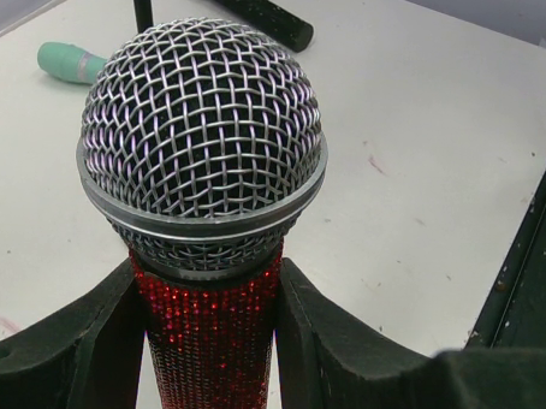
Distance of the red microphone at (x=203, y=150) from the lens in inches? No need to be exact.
3 in from the camera.

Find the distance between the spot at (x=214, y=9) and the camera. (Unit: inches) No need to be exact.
I'd say 28 in.

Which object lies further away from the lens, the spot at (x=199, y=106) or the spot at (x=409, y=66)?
The spot at (x=409, y=66) is deeper.

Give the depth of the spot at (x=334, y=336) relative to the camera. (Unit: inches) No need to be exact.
Approximately 3 in.

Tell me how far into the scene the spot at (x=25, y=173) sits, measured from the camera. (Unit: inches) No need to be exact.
20 in from the camera.

